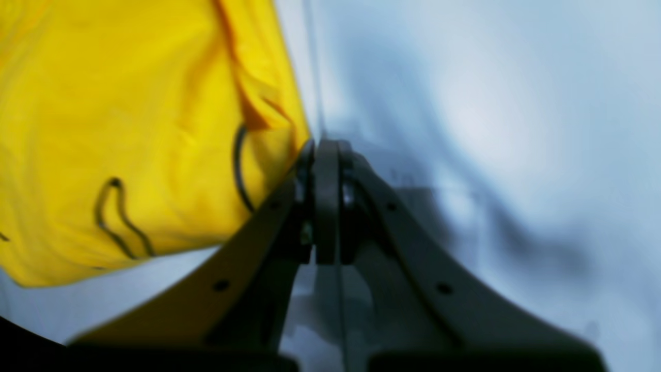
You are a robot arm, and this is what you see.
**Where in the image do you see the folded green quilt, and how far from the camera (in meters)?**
I can't tell, because I don't see any folded green quilt.

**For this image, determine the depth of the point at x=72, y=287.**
0.208m

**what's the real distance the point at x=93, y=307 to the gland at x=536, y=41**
This photo doesn't show any gland.

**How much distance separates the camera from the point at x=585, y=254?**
0.127m

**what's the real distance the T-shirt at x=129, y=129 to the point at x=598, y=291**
0.245m

